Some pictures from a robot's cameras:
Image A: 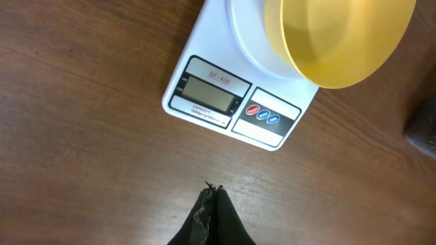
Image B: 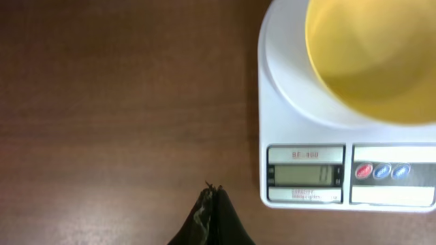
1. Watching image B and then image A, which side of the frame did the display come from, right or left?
Right
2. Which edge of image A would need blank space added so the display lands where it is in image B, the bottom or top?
Top
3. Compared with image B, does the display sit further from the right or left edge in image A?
Right
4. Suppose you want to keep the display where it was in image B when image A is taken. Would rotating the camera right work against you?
Yes
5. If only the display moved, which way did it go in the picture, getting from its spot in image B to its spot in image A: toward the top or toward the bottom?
Toward the top
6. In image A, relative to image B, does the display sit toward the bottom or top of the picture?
Top
